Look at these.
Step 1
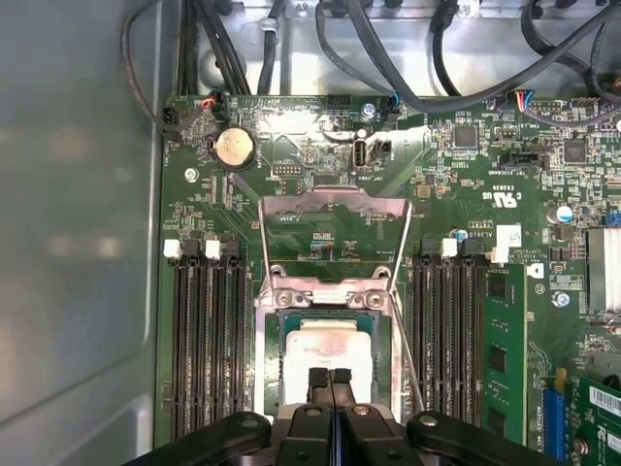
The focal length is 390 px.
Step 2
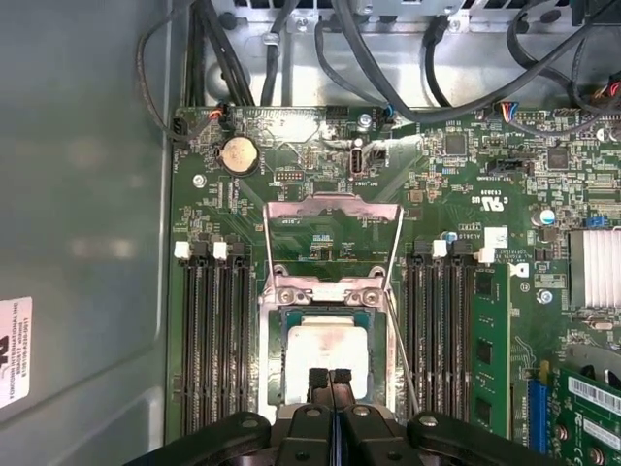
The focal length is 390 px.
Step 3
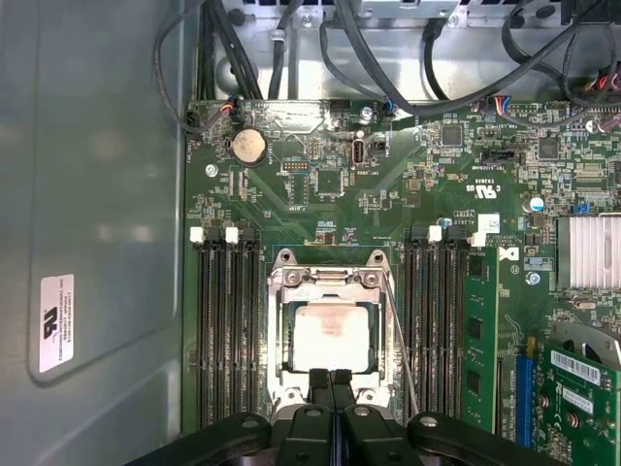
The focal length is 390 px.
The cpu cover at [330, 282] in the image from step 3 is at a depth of 228 millimetres.
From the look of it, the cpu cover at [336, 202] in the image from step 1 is 204 millimetres from the camera.
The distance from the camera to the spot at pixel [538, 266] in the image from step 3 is 229 millimetres.
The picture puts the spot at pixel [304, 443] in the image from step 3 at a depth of 95 millimetres.
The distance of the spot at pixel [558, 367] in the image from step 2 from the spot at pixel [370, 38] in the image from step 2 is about 215 millimetres.
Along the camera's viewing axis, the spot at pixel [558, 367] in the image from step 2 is 195 millimetres out.
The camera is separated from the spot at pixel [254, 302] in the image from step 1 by 200 millimetres.
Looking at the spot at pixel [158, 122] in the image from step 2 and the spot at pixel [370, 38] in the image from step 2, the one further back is the spot at pixel [370, 38] in the image from step 2.
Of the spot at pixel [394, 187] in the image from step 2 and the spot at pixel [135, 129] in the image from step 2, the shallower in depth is the spot at pixel [135, 129] in the image from step 2.
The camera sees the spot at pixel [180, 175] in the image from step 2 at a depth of 222 millimetres.
